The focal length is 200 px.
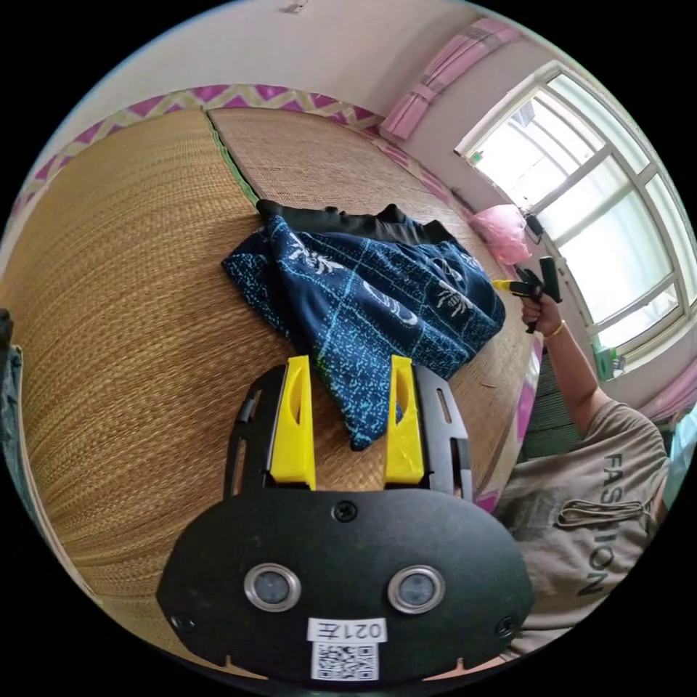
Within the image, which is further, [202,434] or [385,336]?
[385,336]

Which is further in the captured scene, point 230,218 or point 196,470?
point 230,218

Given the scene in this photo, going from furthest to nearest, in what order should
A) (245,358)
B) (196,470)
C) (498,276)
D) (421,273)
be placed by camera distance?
(498,276) → (421,273) → (245,358) → (196,470)

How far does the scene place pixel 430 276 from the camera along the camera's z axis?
0.33 meters

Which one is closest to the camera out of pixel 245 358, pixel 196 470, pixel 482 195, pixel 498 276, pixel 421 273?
pixel 196 470

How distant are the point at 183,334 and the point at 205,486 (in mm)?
154

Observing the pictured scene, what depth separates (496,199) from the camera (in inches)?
39.77

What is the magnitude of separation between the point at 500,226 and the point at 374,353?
3.651 ft

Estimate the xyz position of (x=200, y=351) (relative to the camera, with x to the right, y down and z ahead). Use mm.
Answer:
(-154, -5, 177)

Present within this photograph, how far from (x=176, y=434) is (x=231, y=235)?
0.872 ft

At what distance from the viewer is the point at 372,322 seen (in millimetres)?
259

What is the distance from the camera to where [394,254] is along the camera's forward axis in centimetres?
30.8

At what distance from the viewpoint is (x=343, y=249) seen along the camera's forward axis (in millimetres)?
279

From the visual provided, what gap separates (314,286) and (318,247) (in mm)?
86

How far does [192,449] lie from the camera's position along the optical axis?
143 mm

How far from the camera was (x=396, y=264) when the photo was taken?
0.31 metres

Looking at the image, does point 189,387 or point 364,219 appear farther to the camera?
point 364,219

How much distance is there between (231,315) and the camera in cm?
20.4

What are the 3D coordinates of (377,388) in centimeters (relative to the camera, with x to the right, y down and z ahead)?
(2.9, 3.5, 22.4)

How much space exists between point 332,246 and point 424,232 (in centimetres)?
33.1

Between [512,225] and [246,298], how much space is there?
1.26m

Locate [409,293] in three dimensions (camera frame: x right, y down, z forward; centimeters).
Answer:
(9.6, -10.2, 31.9)

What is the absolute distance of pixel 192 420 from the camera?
15.3 cm
